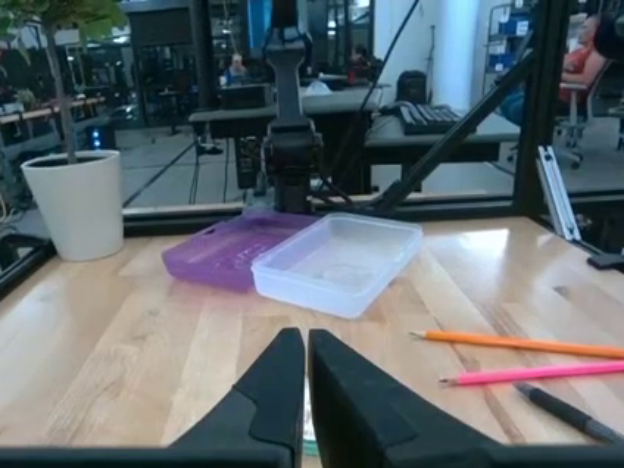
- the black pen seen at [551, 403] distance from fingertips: 304 mm.
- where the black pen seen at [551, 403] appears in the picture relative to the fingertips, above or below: Below.
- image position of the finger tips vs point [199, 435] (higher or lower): Higher.
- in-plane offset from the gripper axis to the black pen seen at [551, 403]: 192 mm to the right and 147 mm down.
